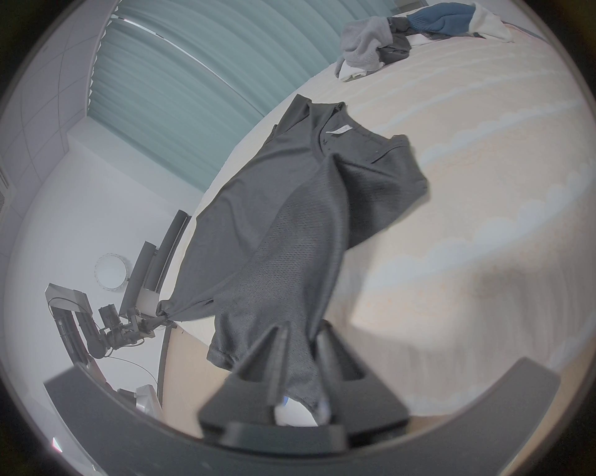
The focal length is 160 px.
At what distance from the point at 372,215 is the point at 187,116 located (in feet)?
7.288

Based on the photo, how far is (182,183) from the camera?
80.04 inches

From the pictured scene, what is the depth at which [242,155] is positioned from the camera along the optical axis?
0.677 metres

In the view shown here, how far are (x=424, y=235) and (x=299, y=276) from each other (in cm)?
9.4

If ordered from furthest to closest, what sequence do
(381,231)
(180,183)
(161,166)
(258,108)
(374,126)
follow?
(180,183) > (161,166) > (258,108) > (374,126) > (381,231)

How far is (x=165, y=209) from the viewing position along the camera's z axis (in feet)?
6.061

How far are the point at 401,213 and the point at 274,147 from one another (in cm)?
31.3

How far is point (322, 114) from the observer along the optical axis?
23.4 cm

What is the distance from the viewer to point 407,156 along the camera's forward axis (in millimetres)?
99

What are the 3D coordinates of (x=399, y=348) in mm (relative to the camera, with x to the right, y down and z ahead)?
(49, 53, 60)

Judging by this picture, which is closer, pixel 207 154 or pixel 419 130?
pixel 419 130

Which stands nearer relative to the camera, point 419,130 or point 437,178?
point 437,178

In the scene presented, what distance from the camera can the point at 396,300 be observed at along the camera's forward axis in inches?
2.82

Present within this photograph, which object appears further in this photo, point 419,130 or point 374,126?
point 374,126

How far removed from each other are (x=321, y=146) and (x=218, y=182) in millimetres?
742

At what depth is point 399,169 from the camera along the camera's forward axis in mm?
99

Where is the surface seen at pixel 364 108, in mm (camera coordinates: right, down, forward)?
(95, -185, 180)

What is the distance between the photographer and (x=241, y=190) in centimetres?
35.0

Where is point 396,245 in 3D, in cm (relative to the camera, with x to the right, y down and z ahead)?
(5.8, 0.4, 8.5)

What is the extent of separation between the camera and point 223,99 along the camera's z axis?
1.183 metres

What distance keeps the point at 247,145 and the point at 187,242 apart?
1.810ft

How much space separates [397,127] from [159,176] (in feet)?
8.817

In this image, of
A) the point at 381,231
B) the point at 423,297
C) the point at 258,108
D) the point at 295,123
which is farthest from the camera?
the point at 258,108
